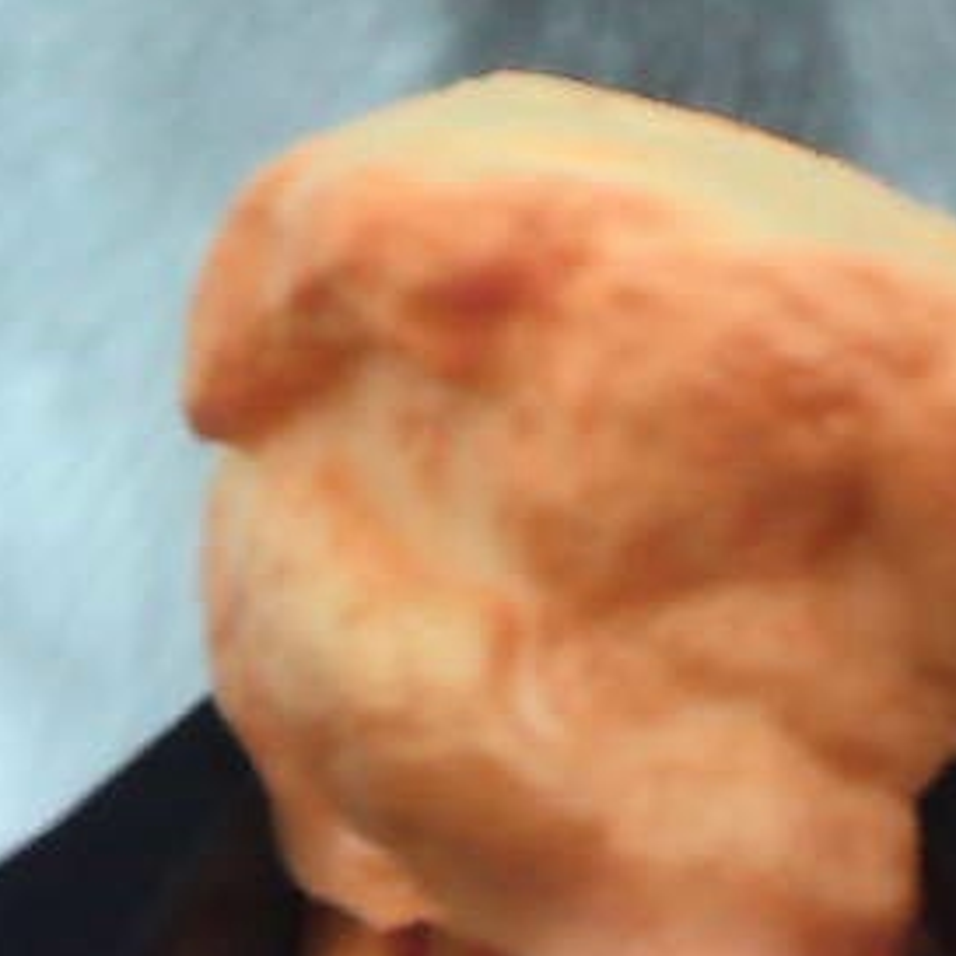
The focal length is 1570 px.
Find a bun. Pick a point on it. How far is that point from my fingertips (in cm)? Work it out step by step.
Where the fingertips would meet: at (576, 640), depth: about 12.3 cm
Bun: at (646, 583), depth: about 7.7 cm
Forward = object depth - fingertip depth = 7.7 - 12.3 = -4.6 cm
Right of the fingertips: about 0.3 cm
Down from the fingertips: about -1.4 cm
Straight-line distance = sqrt(forward^2 + right^2 + down^2) = sqrt((-4.6)^2 + 0.3^2 + (-1.4)^2) = 4.8 cm
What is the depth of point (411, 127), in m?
0.089
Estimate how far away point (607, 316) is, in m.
0.078
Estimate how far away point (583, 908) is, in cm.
7.4
